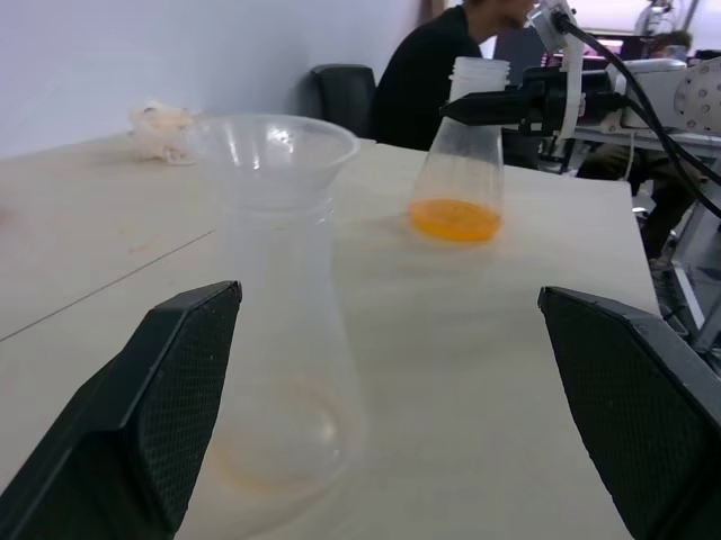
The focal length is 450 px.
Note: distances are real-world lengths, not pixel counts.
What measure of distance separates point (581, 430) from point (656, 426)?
23 millimetres

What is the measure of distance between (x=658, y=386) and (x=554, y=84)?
341mm

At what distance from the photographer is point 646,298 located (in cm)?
35.2

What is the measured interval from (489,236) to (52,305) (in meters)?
0.364

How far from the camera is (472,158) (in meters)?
0.409

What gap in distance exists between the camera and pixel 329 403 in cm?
23.0

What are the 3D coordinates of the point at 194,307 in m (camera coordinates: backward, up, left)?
(-0.077, -0.006, 0.029)

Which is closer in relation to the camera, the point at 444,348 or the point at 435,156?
the point at 444,348

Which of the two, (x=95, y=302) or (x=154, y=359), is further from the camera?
(x=95, y=302)

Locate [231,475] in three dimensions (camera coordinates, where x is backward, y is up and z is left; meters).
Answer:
(-0.191, -0.088, 0.055)

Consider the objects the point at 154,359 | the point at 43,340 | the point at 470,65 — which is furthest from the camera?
the point at 470,65

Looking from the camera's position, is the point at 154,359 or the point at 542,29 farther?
the point at 542,29

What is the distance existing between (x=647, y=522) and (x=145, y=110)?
0.685m

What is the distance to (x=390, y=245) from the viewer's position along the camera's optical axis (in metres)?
0.409

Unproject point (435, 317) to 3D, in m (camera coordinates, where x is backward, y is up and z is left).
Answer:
(-0.310, -0.032, -0.052)

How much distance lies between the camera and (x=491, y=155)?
16.14 inches

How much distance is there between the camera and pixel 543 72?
0.351 meters

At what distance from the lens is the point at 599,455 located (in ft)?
0.256

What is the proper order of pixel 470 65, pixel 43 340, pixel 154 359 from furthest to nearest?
pixel 470 65 > pixel 43 340 > pixel 154 359

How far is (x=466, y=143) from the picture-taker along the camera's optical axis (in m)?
0.404

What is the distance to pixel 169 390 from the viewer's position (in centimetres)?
6.4

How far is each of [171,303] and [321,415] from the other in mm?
154

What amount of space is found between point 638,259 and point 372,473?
0.348m
